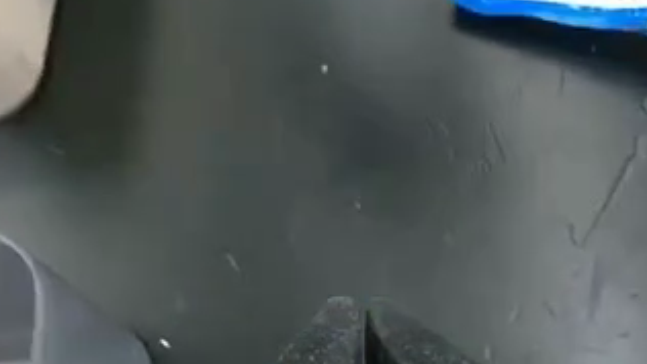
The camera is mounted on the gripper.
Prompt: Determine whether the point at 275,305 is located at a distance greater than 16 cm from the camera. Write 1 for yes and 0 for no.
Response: 1

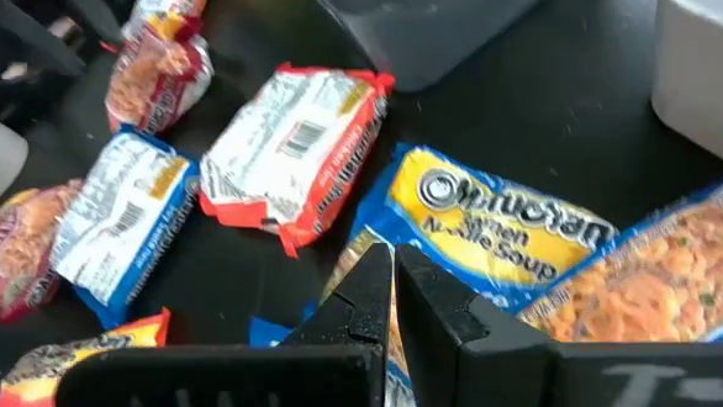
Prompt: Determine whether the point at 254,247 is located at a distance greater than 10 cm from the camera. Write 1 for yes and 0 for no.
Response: 1

